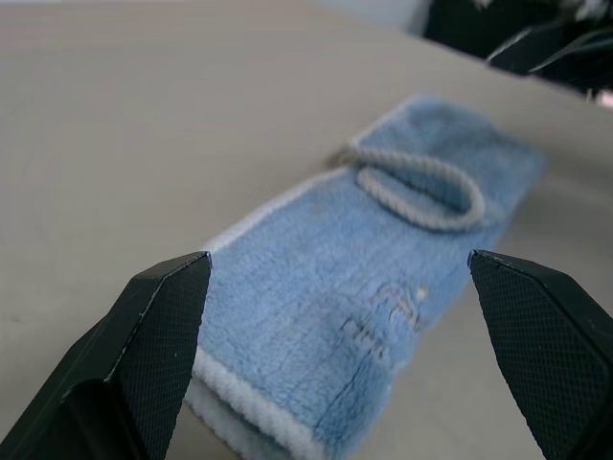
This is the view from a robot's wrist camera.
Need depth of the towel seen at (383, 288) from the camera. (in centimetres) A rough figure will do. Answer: 18 cm
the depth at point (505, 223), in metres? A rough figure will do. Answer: 0.25 m
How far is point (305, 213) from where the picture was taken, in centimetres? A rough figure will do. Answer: 23 cm
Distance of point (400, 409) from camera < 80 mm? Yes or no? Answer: no
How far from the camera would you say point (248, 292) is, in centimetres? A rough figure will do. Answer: 17 cm
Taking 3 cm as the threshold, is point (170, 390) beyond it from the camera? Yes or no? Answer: yes
